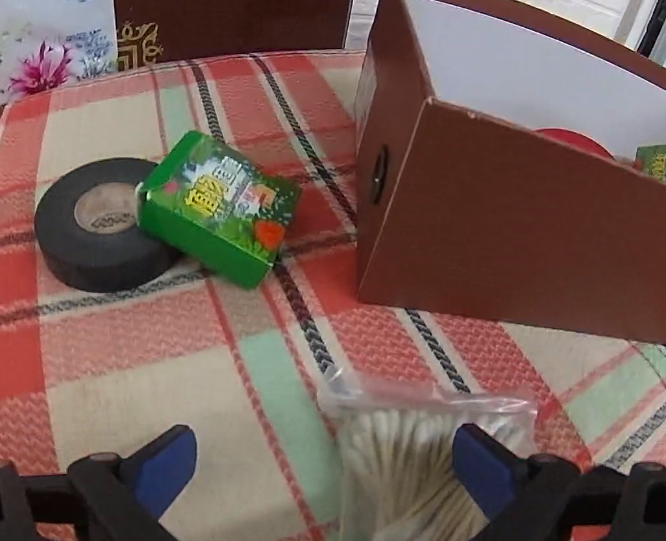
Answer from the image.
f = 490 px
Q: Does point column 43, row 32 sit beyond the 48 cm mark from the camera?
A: no
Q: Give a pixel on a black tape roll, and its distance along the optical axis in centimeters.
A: column 100, row 234, 19.7 cm
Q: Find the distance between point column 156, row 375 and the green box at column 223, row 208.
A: 7.6 cm
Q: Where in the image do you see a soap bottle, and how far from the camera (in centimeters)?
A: There isn't a soap bottle in this view.
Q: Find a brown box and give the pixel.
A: column 531, row 228
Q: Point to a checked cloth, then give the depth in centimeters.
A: column 12, row 357, 16.4 cm
